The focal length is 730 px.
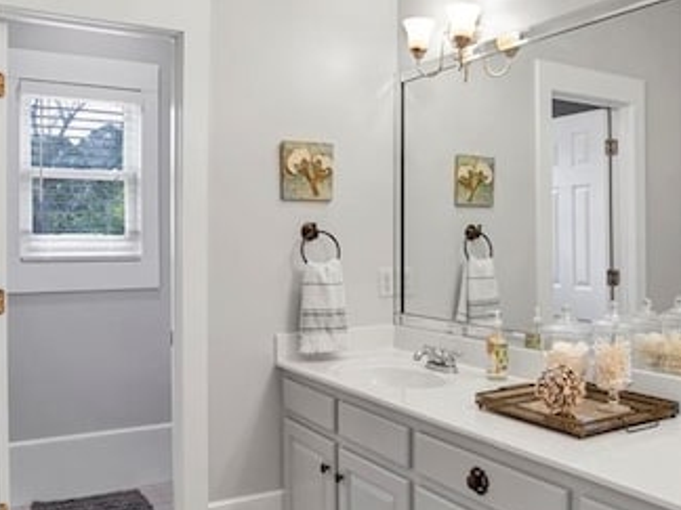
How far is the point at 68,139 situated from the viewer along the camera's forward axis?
371 cm

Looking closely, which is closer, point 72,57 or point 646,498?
point 646,498

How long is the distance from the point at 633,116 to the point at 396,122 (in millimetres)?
1186

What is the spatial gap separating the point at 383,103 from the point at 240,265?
92 cm

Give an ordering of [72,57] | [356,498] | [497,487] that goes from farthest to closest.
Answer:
[72,57], [356,498], [497,487]

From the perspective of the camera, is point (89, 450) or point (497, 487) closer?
point (497, 487)

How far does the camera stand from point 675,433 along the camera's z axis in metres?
1.78

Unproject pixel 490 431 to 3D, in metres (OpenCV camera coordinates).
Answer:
(0.38, 0.44, 1.81)

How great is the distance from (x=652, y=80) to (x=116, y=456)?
3128mm

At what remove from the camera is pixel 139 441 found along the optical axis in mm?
3889

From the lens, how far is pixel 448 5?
279 cm

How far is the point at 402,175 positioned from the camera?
306cm

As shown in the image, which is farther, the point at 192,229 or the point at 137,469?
the point at 137,469

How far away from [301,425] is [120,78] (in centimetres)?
211

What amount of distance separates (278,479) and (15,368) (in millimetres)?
1572

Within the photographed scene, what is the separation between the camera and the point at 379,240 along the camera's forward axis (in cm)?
306

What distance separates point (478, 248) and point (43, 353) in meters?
2.28

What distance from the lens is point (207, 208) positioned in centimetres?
270

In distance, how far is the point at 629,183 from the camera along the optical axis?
6.90 ft

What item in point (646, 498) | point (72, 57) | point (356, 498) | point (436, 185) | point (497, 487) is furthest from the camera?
point (72, 57)

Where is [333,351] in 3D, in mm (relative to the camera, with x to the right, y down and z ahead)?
(-27, 372, 2823)

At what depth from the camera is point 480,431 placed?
182 cm

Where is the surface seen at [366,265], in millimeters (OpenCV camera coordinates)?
(111, 43, 3036)
